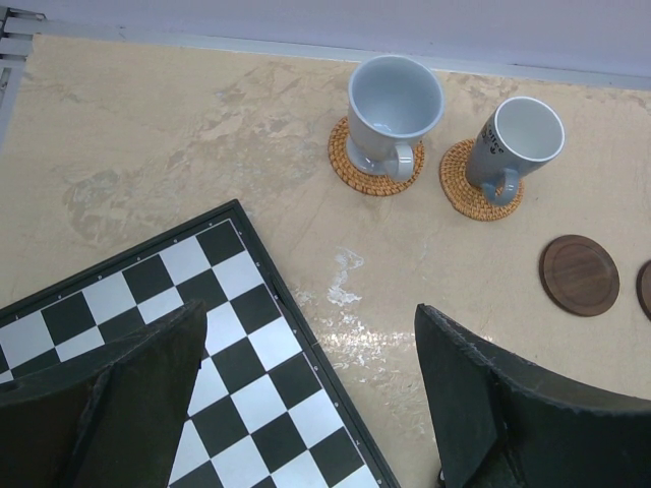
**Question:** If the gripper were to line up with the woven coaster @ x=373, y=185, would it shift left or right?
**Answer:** Right.

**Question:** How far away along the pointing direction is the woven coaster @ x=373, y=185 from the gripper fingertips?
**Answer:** 25.2 centimeters.

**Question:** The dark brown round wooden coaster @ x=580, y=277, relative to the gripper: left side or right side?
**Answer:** Right.

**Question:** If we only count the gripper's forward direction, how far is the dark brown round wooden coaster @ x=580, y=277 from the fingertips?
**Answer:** 17.4 centimeters.

